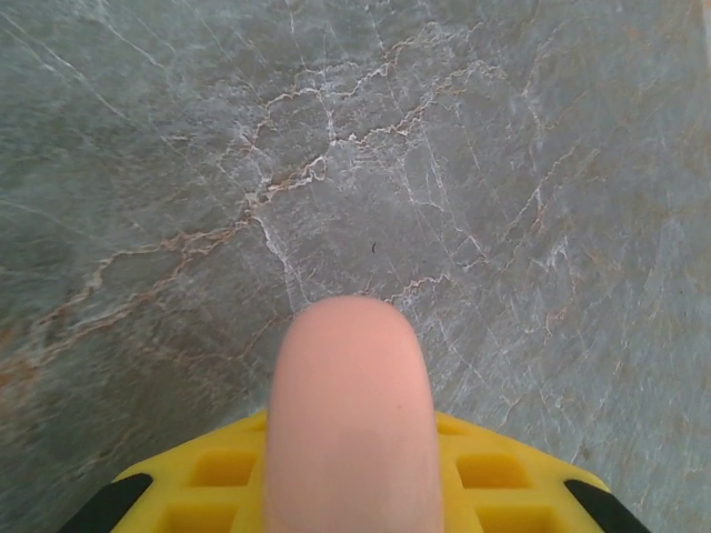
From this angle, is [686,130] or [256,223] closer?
[256,223]

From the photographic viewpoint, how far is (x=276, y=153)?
0.367ft

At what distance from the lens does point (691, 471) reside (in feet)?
1.06

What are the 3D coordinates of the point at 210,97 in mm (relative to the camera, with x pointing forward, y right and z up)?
(102, -33, 40)

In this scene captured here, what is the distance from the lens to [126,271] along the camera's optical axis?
0.09 meters

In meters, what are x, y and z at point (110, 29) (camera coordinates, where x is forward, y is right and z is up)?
(0.089, -0.049, 0.049)

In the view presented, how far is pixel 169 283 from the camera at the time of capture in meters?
0.09

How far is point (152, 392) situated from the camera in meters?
0.09

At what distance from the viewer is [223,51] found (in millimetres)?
104

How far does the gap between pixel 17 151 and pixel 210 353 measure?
0.05m

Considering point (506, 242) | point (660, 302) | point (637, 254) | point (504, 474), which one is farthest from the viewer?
point (660, 302)

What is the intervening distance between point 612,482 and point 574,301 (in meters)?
0.11

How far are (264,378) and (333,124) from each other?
72 mm

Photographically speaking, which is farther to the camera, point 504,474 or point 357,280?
point 357,280

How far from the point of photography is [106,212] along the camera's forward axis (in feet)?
0.28

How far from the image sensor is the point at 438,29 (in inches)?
6.14

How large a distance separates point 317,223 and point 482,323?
8.2cm
